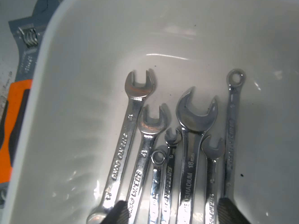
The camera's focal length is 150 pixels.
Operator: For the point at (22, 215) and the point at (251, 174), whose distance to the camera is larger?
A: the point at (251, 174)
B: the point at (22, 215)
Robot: A
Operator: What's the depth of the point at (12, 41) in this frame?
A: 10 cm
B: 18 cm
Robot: B
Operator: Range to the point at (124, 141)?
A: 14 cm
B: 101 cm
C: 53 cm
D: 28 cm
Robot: A
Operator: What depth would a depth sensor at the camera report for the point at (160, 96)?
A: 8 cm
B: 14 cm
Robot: B
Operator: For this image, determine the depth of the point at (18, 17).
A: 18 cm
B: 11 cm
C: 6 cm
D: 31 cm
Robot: A
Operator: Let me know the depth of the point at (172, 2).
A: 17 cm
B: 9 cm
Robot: B
